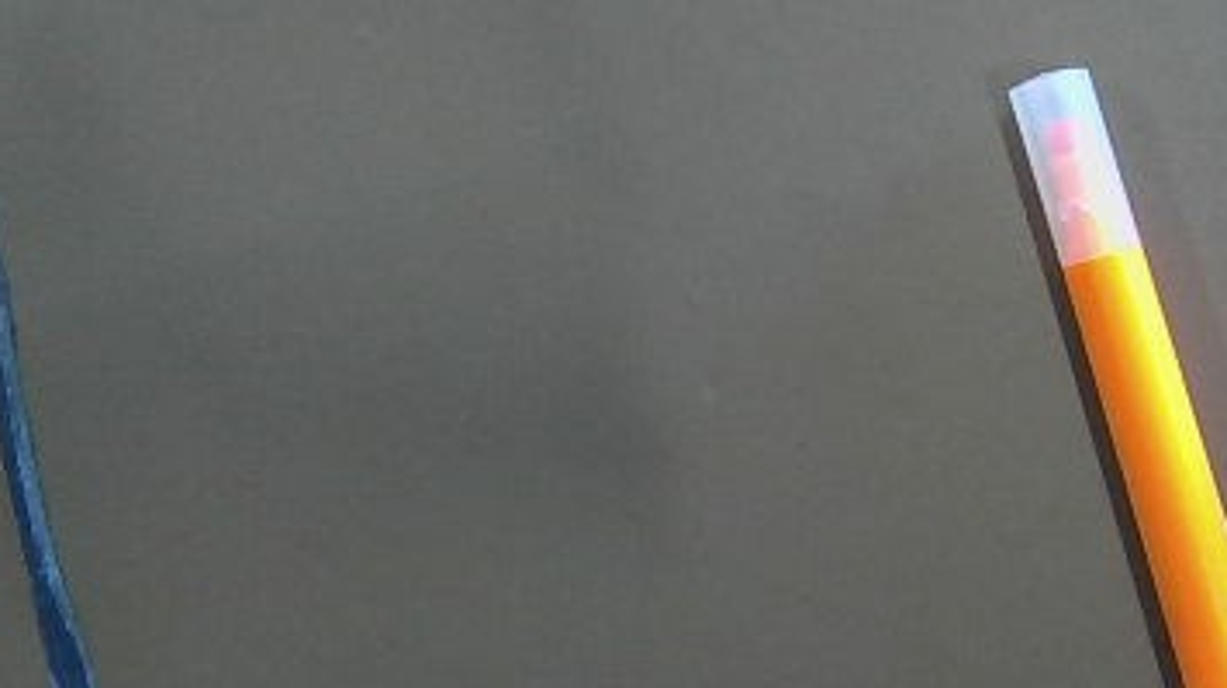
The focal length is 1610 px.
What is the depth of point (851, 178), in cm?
31.9
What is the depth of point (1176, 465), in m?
0.298
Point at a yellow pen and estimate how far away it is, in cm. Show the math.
Position in the image: (1190, 551)
Opposite edges: (1115, 441), (1194, 418)
Size in the image = √((1194 - 1115)² + (441 - 418)²) = 82 px
True size ≈ 1.5 cm
Distance = focal length · true size / size in the image = 1610 · 1.5 / 82 = 29.5 cm
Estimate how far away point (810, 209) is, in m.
0.319
